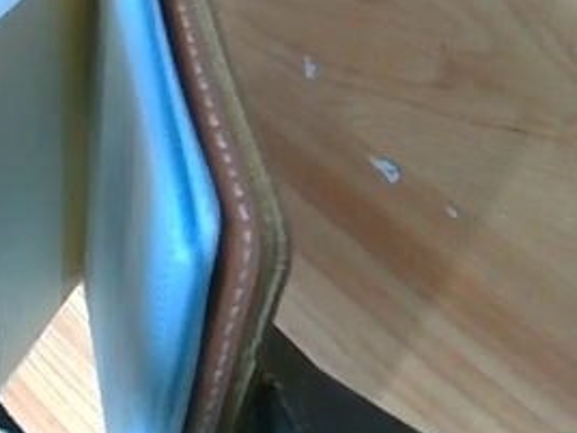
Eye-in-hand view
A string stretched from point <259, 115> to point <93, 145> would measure 6.9 centimeters.
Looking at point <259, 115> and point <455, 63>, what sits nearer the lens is point <455, 63>.
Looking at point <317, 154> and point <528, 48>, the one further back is point <317, 154>.
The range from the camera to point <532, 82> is 16.4 centimeters.
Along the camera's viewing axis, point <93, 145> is 13.6 centimeters out.
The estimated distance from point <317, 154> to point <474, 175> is 3.4 centimeters.
